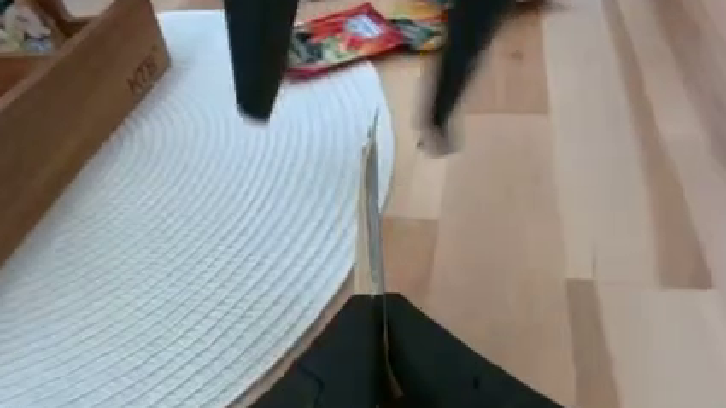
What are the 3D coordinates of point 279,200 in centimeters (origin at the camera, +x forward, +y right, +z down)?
(24.1, -3.7, -0.1)

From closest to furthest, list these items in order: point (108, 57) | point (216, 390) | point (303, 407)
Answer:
point (303, 407) < point (216, 390) < point (108, 57)

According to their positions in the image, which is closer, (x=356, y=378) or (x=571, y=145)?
(x=356, y=378)

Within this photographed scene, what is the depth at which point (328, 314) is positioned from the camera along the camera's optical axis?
196 mm

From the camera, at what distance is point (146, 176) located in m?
0.263

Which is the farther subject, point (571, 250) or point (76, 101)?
point (76, 101)

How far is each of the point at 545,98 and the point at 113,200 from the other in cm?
21.3

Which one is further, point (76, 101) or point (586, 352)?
point (76, 101)

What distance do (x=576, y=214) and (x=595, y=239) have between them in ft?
0.045

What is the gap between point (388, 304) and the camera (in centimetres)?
10.0

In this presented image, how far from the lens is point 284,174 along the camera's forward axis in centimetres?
25.4

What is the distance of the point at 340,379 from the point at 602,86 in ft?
0.832

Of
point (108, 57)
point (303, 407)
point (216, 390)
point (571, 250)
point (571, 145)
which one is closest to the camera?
point (303, 407)

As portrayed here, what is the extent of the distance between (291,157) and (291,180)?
1.6 cm

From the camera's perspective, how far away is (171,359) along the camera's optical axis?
0.612 feet

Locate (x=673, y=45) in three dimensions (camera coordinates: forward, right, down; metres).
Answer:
(0.301, 0.162, -0.083)

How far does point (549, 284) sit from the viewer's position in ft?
0.651

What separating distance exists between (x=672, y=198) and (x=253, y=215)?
0.549 ft

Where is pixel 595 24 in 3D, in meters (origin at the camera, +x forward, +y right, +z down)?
(0.328, 0.132, -0.103)

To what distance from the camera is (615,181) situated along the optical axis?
0.230 metres

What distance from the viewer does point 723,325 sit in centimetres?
18.3

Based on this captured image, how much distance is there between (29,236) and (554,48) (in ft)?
0.924

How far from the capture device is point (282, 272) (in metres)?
0.212
